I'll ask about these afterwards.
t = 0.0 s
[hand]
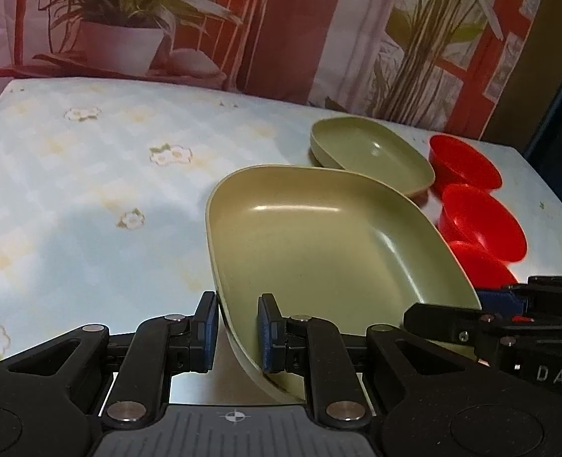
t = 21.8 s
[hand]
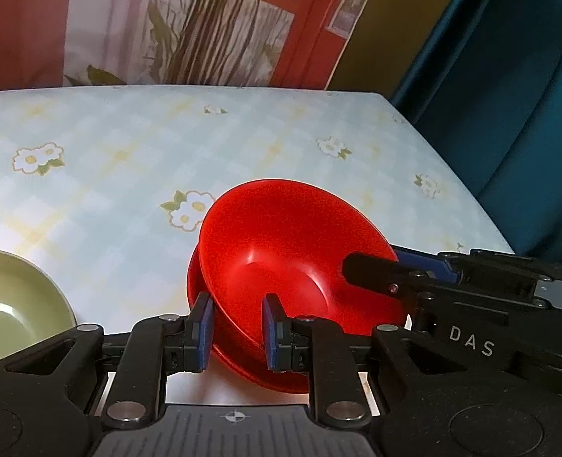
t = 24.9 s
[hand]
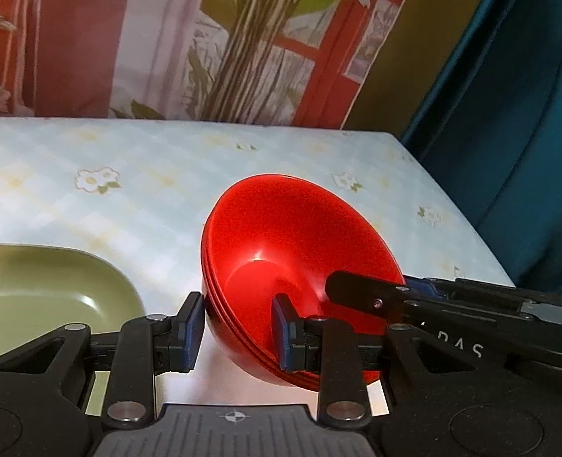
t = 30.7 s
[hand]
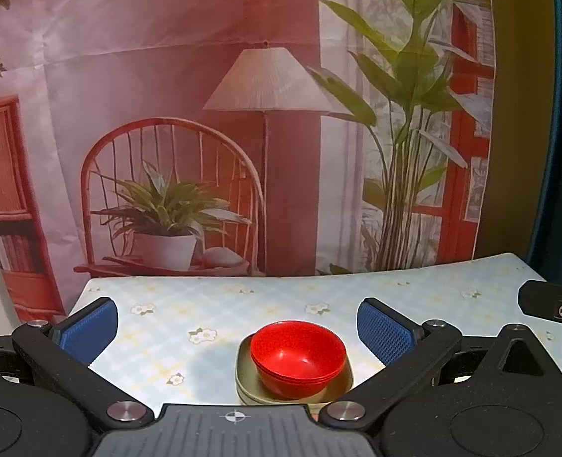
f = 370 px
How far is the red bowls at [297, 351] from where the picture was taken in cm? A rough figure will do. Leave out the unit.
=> 49
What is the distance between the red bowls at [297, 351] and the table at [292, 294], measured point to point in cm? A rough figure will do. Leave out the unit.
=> 21
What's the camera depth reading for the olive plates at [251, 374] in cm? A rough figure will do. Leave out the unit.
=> 45
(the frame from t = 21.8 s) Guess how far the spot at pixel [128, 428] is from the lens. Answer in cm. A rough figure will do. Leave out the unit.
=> 6
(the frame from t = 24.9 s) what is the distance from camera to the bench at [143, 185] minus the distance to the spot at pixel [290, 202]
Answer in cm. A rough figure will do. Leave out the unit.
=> 14
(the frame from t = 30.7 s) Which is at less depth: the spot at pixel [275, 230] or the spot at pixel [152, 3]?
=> spot at pixel [152, 3]
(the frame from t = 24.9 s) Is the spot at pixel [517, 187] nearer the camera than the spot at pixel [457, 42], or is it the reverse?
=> spot at pixel [517, 187]
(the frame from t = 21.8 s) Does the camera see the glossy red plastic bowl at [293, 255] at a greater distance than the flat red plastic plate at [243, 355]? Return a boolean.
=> True
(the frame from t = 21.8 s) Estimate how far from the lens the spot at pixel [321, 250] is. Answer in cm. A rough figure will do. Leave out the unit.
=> 22
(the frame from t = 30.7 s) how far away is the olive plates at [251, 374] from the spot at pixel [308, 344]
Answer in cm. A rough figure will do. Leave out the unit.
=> 9
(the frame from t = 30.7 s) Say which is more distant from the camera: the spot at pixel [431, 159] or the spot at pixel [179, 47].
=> spot at pixel [431, 159]
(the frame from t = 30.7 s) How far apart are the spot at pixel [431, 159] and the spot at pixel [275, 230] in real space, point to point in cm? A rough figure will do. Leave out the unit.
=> 37
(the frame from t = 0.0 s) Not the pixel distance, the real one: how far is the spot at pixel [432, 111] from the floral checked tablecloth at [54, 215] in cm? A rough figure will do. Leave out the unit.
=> 65
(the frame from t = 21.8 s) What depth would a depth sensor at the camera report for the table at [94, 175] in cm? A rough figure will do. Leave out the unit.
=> 27
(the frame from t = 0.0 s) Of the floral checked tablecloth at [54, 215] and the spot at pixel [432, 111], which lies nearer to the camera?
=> floral checked tablecloth at [54, 215]
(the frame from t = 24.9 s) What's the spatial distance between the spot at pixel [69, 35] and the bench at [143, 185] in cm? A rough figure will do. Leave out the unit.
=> 23
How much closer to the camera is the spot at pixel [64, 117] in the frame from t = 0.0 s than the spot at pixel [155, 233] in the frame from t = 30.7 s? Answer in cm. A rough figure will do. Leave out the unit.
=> 41
